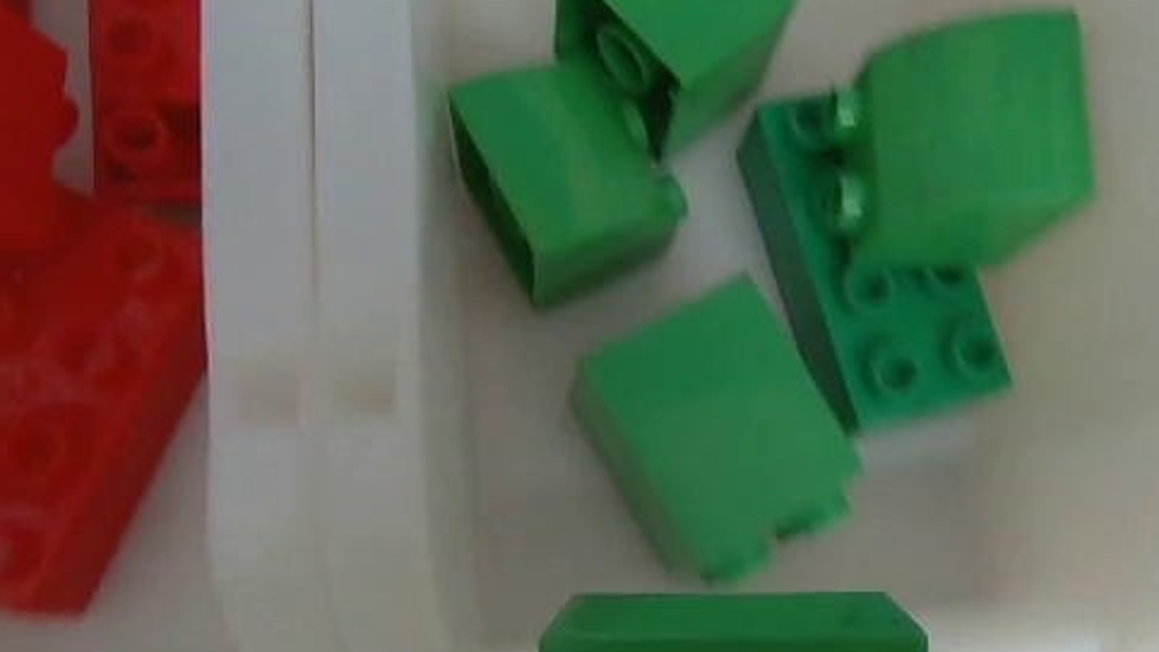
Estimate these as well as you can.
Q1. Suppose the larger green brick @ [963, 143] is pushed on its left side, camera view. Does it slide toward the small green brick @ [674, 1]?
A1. No.

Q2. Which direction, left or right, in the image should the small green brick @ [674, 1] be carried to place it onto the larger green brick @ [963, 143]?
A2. Right.

